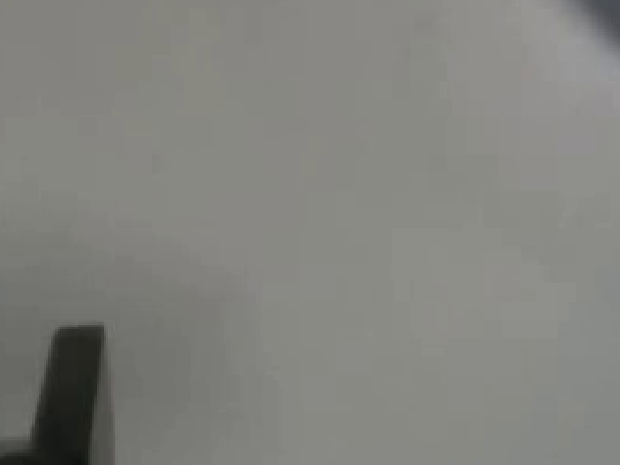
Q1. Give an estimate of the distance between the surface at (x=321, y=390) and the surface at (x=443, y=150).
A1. Roughly 2.6 inches.

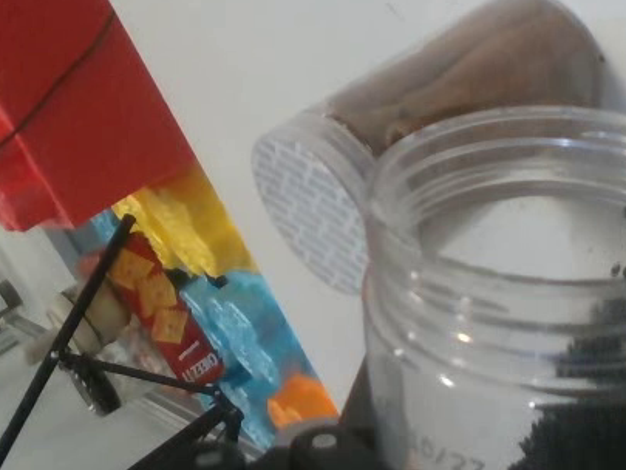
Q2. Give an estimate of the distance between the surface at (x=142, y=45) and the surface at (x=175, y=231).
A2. Roughly 14.9 inches.

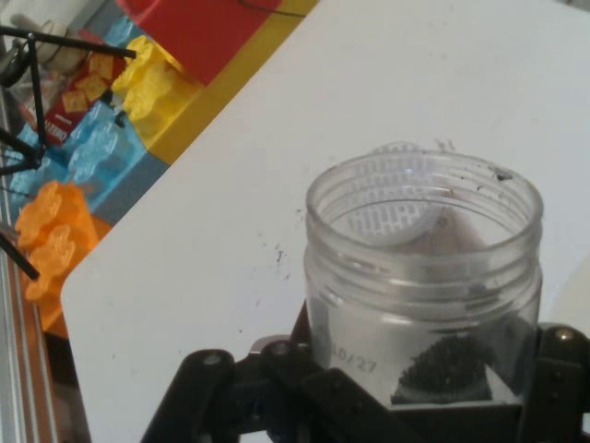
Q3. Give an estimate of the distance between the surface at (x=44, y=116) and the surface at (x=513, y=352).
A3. Roughly 39.2 inches.

